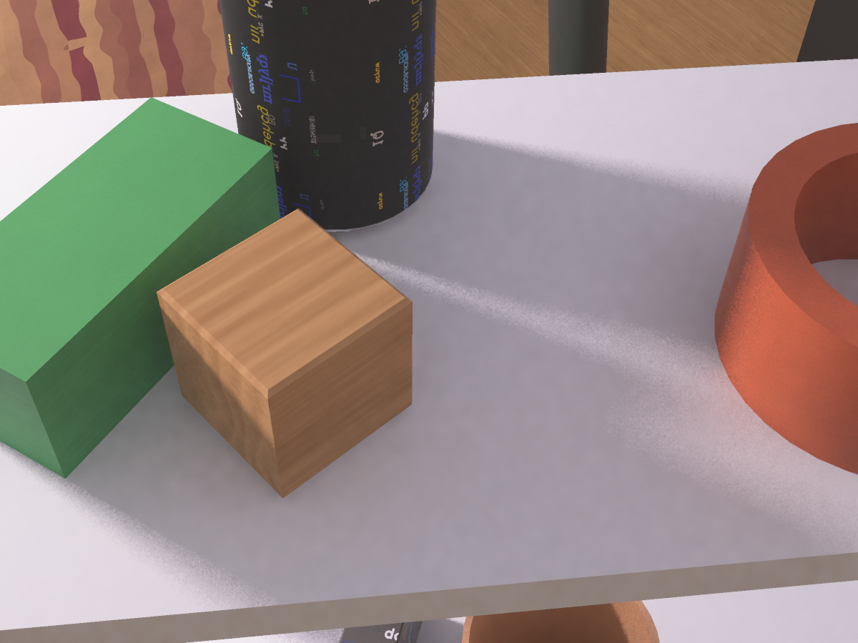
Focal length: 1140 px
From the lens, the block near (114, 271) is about 312 mm away.
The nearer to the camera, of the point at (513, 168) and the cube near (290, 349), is the cube near (290, 349).
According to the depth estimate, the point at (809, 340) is 305 mm from the camera.
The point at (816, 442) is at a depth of 325 mm.
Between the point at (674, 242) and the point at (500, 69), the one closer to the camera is the point at (674, 242).
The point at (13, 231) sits 322 mm from the camera.
